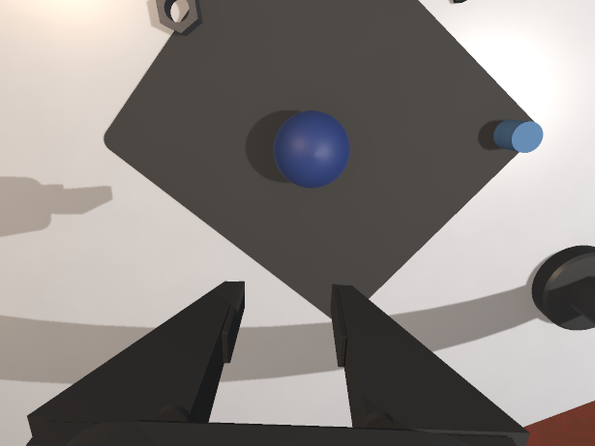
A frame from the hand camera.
Straight-line distance, the nut at <167, 4> to the ball at <312, 149>: 17.5 centimetres.
Along the camera's viewing axis, the point at <40, 305> is 42.1 centimetres out.
As far as I can tell, the point at <155, 62> is 34.1 centimetres from the camera.
